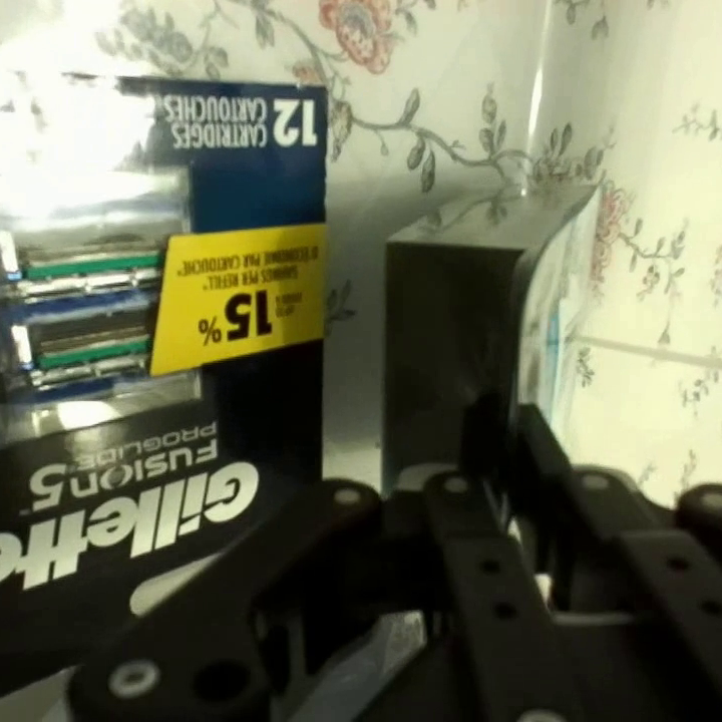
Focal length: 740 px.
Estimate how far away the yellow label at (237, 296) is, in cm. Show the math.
Real size ~ 2.9 cm
Edges: (232, 232), (242, 355)
Size in the image = sqrt((242 - 232)**2 + (355 - 232)**2) = 123 px
Depth = focal length * real size / size in the image = 740 * 2.9 / 123 = 17.4 cm
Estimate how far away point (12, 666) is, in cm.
15.9
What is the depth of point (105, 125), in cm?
13.8
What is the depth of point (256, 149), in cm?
15.9
